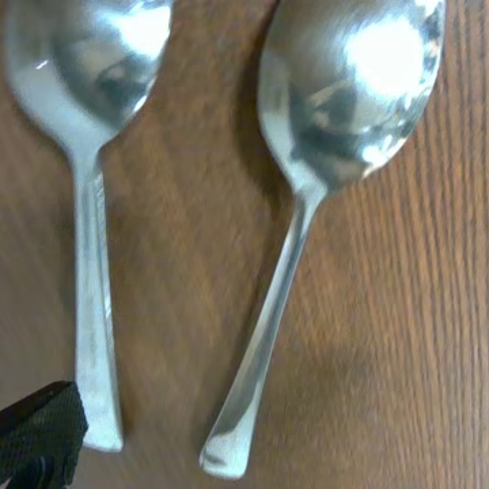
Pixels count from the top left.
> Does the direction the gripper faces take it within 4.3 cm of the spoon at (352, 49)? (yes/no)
no
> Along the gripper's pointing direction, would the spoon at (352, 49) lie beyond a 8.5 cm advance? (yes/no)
no
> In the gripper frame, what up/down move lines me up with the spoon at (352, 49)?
up: 6.9 cm
